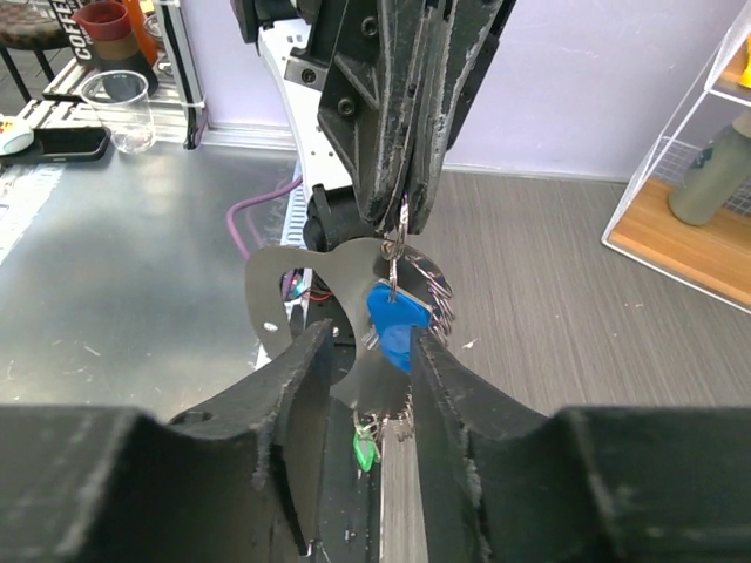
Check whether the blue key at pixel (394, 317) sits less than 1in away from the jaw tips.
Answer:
Yes
